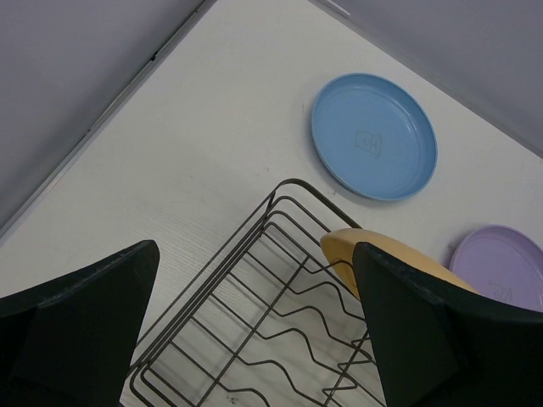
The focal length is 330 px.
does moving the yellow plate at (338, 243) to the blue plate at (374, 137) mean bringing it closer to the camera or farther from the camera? Farther.
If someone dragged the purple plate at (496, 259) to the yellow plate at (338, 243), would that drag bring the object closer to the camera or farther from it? Closer.
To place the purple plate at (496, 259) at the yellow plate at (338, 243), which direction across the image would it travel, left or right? Left.
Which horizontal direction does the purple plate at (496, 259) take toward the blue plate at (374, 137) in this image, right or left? Left.
